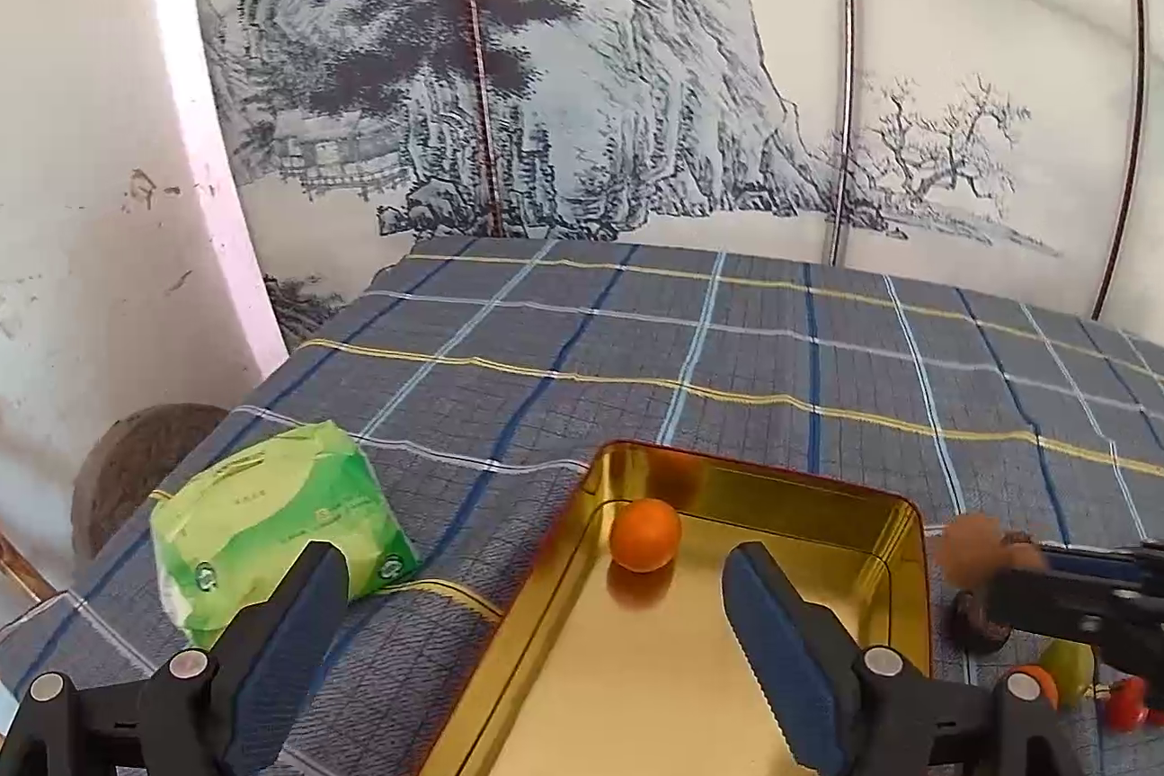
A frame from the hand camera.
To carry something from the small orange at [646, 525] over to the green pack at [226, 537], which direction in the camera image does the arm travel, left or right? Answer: Left.
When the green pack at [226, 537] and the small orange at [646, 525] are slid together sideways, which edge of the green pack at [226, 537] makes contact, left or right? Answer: Right.
